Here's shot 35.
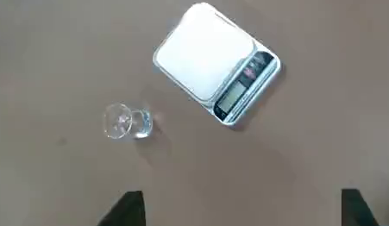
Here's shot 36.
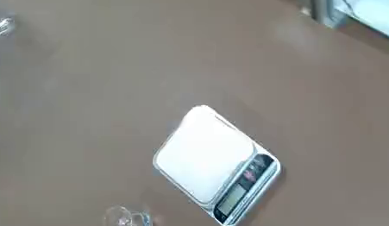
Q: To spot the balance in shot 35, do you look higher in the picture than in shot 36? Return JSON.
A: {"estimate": "yes"}
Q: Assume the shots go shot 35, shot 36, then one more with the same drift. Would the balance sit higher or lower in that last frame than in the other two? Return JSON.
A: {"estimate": "lower"}
